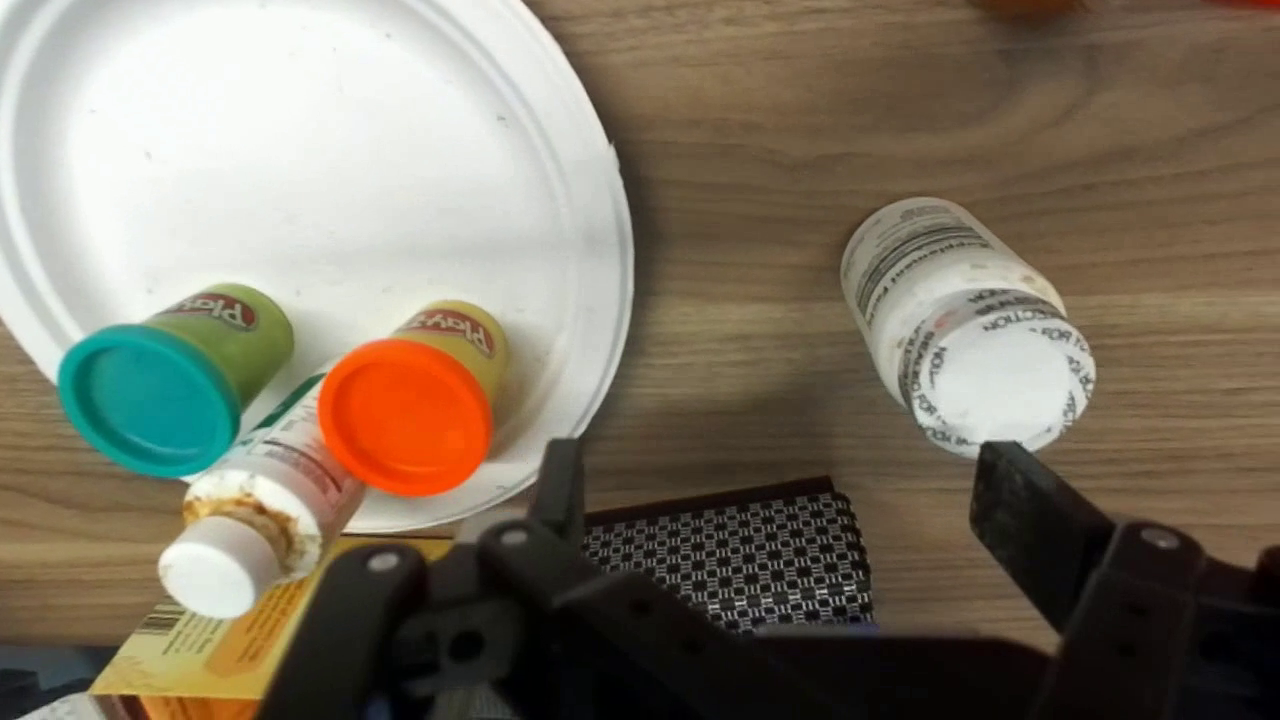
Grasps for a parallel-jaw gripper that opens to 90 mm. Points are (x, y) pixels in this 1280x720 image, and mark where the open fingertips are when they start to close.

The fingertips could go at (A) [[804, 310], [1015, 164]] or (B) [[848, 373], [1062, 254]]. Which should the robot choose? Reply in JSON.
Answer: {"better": "B", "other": "slips"}

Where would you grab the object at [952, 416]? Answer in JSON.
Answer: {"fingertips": [[842, 389], [1078, 245]]}

